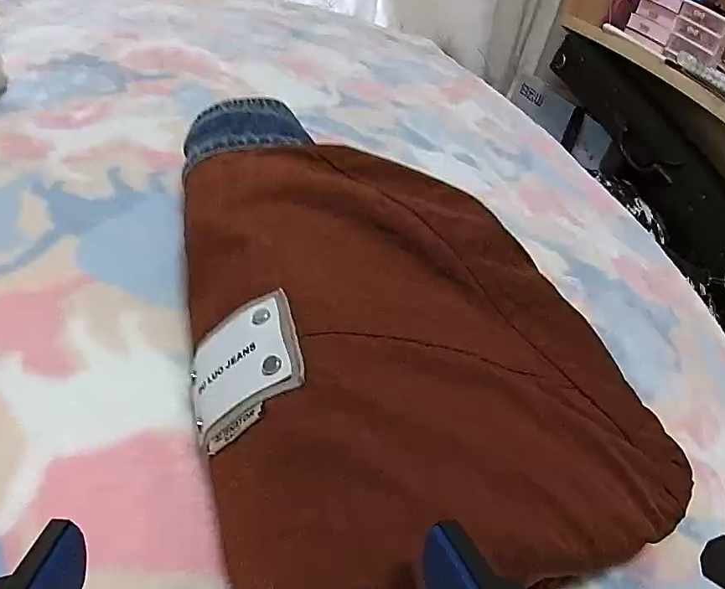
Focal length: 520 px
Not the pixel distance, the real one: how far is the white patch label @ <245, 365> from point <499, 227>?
About 20 centimetres
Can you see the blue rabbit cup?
No
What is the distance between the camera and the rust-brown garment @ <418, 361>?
About 20 centimetres
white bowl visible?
No
